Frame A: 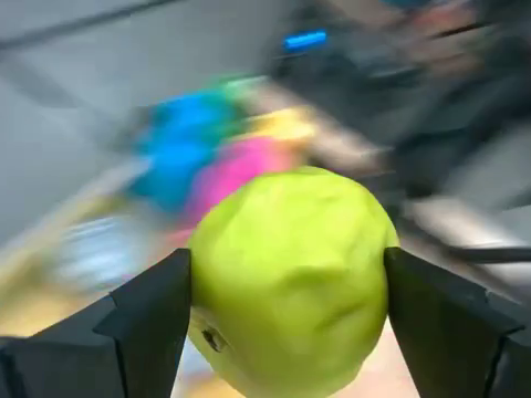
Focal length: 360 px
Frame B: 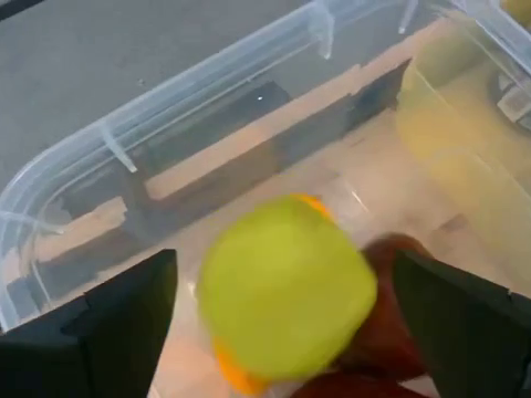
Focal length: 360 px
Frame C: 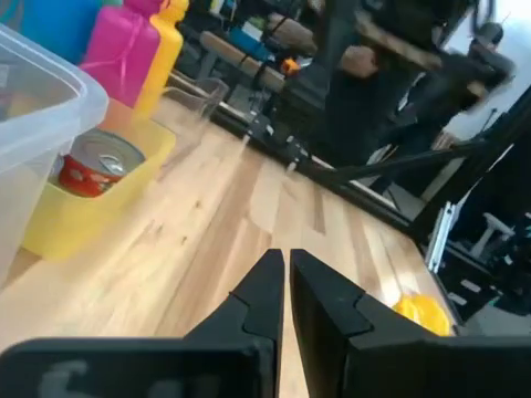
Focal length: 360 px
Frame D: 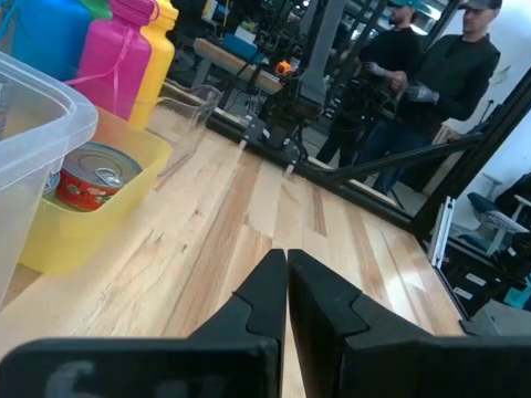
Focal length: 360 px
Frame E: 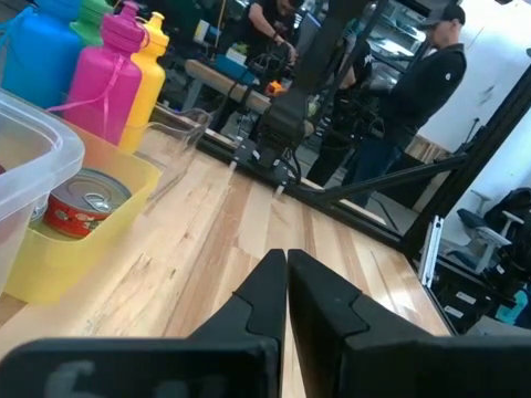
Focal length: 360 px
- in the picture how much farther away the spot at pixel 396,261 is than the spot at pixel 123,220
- Estimated 14.8 inches.
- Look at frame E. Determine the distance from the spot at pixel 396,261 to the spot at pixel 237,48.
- Close to 91.0 inches.
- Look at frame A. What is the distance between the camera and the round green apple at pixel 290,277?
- Close to 3.4 inches.
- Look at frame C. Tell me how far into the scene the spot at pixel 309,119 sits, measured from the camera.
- It's about 27.8 inches away.
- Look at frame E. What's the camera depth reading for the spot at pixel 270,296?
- 2.9 inches from the camera.
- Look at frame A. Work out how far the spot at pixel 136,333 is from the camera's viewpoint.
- It's roughly 2.5 inches from the lens.
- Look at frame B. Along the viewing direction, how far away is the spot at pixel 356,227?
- I'd say 10.0 inches.
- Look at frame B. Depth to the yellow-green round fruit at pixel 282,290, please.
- Close to 7.6 inches.
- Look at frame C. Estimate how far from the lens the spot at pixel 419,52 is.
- It's about 12.0 inches away.
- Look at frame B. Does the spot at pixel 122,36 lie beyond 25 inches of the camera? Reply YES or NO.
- YES
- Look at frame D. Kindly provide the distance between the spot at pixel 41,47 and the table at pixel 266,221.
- About 13.7 inches, straight-line.
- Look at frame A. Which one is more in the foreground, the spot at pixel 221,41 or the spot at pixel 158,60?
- Closer: the spot at pixel 158,60
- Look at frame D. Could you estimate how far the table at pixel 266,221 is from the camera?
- Close to 20.0 inches.
